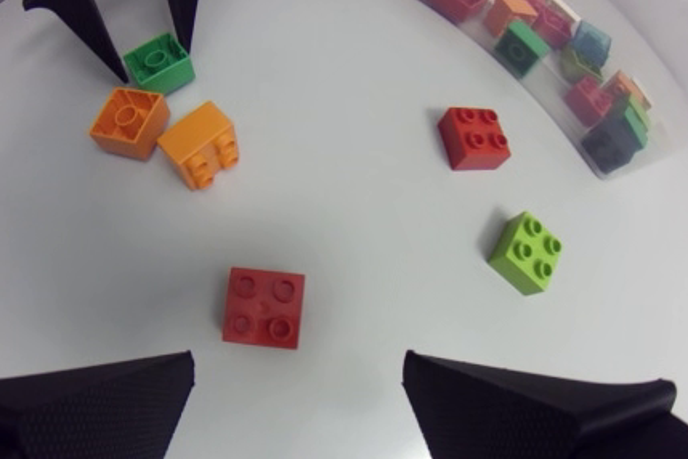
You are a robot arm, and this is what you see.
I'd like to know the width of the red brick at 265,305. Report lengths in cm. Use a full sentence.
The real-world width of the red brick at 265,305 is close to 3.2 cm.
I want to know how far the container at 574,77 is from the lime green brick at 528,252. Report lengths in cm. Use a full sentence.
The real-world distance between the container and the lime green brick at 528,252 is approximately 13.0 cm.
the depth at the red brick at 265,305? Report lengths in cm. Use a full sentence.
From where the picture was taken, the red brick at 265,305 is about 14.9 cm away.
